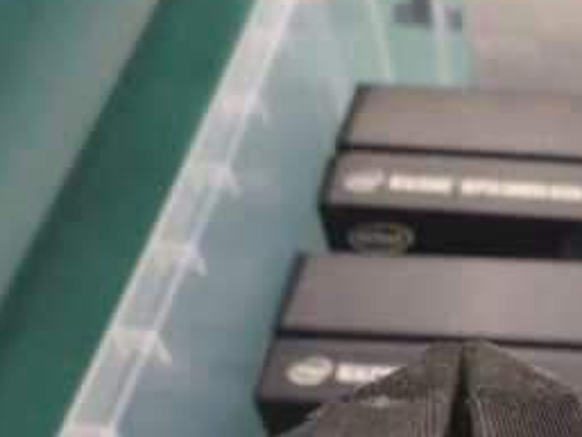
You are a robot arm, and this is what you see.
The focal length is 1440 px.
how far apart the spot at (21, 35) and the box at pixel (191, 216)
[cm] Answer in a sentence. Taking depth into account, the spot at (21, 35) and the box at pixel (191, 216) are 23.8 cm apart.
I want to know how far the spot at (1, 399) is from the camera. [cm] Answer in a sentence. The distance between the lens and the spot at (1, 399) is 58.7 cm.
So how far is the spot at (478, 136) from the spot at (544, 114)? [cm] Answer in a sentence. distance from the spot at (478, 136) to the spot at (544, 114) is roughly 2.4 cm
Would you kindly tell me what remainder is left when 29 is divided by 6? The remainder is 5.
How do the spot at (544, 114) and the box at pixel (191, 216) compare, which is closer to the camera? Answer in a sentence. Of the spot at (544, 114) and the box at pixel (191, 216), the shallower in depth is the box at pixel (191, 216).
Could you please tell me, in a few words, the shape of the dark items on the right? Rectangular, with straight edges
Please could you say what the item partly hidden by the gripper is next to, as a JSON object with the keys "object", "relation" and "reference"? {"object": "dark box with a pale logo", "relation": "next to", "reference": "another dark box with a pale logo"}
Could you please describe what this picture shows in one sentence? A blurry close-up shows two dark boxes with pale logos and lettering beside a clear plastic edge on a blue-green surface, with the tip of a dark, ridged gripper at the bottom.
